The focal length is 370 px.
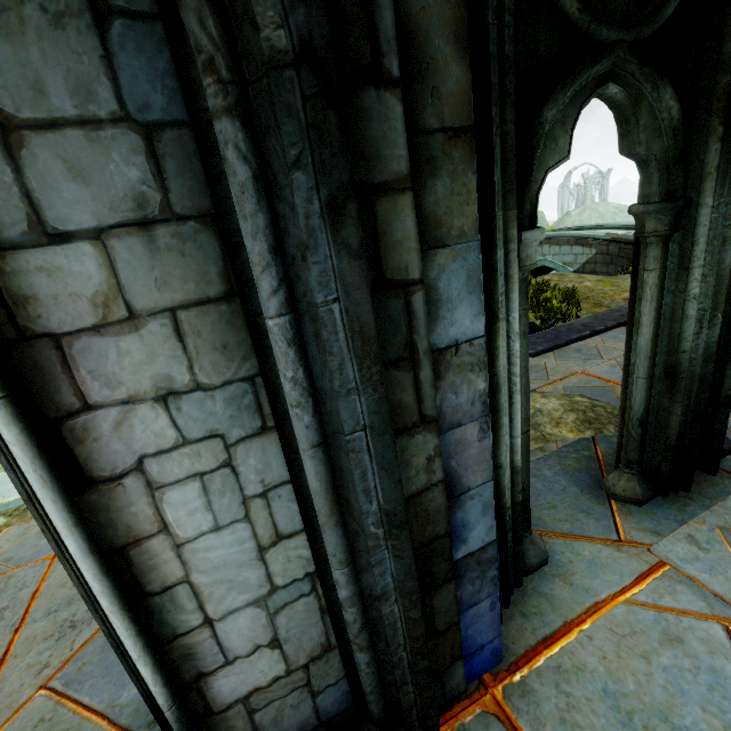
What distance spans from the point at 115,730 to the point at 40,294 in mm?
2539

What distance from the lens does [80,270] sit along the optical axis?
2.98 feet

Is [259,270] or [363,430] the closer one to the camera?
[259,270]

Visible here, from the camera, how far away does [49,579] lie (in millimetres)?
3137

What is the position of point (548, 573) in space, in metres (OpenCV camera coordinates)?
(1.23, 1.40, 2.46)

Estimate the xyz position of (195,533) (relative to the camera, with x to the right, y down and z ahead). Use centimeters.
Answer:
(-56, 55, 120)

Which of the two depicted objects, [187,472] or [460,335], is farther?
[460,335]

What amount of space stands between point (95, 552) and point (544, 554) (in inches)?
102

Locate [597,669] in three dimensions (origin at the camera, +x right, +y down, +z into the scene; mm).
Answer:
(1223, 1602, 1924)

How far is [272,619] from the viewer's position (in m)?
1.42

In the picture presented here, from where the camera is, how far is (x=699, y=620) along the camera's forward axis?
81.0 inches

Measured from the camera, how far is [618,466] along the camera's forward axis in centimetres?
319

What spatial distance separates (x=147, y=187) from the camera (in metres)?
0.92

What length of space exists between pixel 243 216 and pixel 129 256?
1.01 feet

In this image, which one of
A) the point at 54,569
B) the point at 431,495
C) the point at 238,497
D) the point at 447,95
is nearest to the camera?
the point at 447,95

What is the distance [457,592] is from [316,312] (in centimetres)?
149

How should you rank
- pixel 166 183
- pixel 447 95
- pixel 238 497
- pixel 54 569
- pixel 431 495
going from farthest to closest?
pixel 54 569
pixel 431 495
pixel 238 497
pixel 447 95
pixel 166 183

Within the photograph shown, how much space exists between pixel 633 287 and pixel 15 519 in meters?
6.88

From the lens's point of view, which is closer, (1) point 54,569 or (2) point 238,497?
(2) point 238,497

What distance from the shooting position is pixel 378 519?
4.44 feet

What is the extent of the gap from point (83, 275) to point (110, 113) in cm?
38

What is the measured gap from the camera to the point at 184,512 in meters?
1.17

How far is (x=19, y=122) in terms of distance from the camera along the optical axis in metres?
0.80
